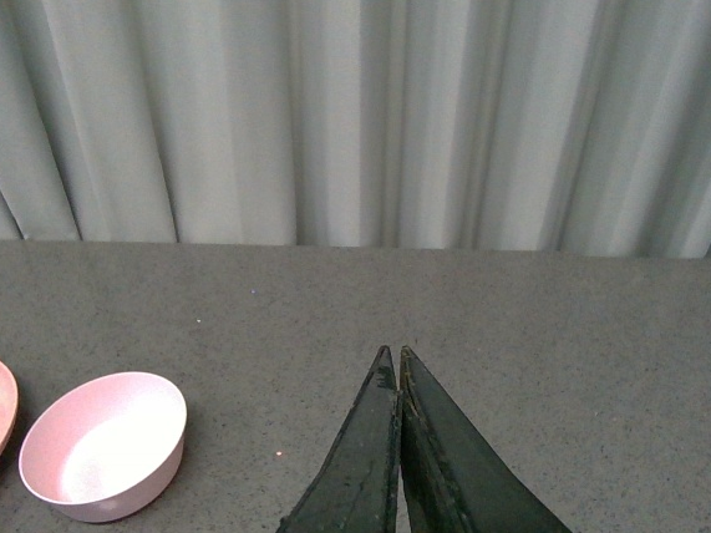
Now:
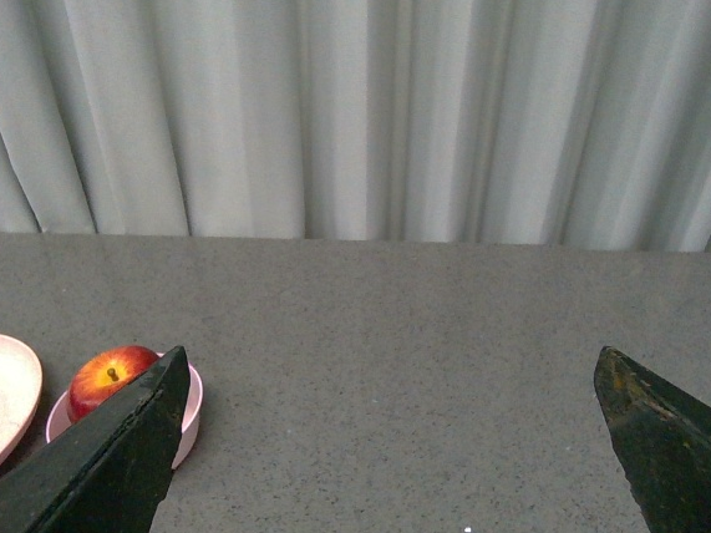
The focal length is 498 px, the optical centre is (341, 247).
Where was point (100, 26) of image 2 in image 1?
[80, 26]
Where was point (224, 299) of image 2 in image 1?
[212, 310]
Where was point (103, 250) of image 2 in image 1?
[87, 258]
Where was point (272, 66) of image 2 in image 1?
[261, 68]
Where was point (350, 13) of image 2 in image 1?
[342, 12]
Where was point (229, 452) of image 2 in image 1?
[215, 477]
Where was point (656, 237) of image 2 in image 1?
[656, 242]
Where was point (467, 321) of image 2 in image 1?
[464, 333]
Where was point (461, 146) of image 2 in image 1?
[457, 150]
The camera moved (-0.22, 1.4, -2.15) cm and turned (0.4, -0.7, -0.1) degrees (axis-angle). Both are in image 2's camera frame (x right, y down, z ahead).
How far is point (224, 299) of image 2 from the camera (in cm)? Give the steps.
Match in image 1: (212, 310)
Lens distortion: small
With the camera's turn undone = (212, 310) rotated by (-0.4, 0.7, 0.1) degrees = (218, 313)
Parallax in y = 313 - 299 = 14 px
Pixels from centre = 313 - 247 = 66 px
Depth = (focal length * move down - pixels from centre * move ahead) / parallax = (498 * 1.4 - 66 * (-2.15)) / 14 = (697.2 - (-141.9)) / 14 = 839.1 / 14 = 59.9 cm
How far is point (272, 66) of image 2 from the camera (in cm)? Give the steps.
Match in image 1: (261, 68)
Lens distortion: small
With the camera's turn undone = (261, 68) rotated by (-0.4, 0.7, 0.1) degrees = (268, 72)
Parallax in y = 72 - 66 = 6 px, too small to triangulate
Depth by eye ~ 61.3 cm
